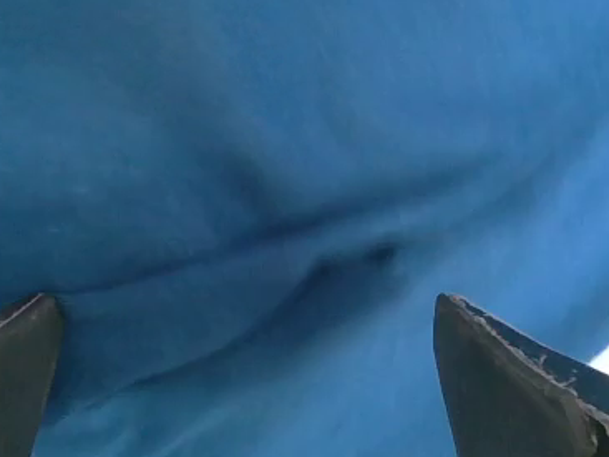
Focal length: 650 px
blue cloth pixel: (284, 130)
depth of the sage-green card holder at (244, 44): Not in this picture
